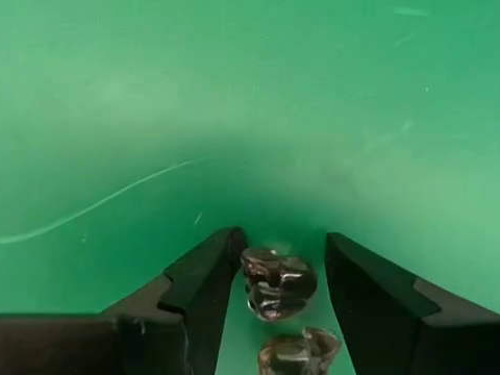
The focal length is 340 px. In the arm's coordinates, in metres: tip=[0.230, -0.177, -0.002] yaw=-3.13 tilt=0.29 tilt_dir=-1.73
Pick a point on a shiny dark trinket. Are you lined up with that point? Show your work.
Shiny dark trinket: pixel (276, 282)
Going straight down, the gripper lands at: (281, 246)
Offset right in the picture ~ -0.004 m
Offset up in the picture ~ -0.007 m
Picture right, in the arm's axes = (cos(yaw), sin(yaw)) = (cos(-3.13), sin(-3.13)) = (-1.000, -0.012)
Picture up, in the arm's axes = (-sin(yaw), cos(yaw)) = (0.012, -1.000)
Move = offset right * picture right + offset up * picture up = -0.004 * (-1.000, -0.012) + (-0.007) * (0.012, -1.000) = (0.004, 0.007) m
New position = tip + move = (0.230, -0.177) + (0.004, 0.007) = (0.234, -0.170) m
Distance to move = sqrt(0.004**2 + 0.007**2) = 0.008 m
Lined up (within 0.02 m)? 0.008 < 0.02, so yes
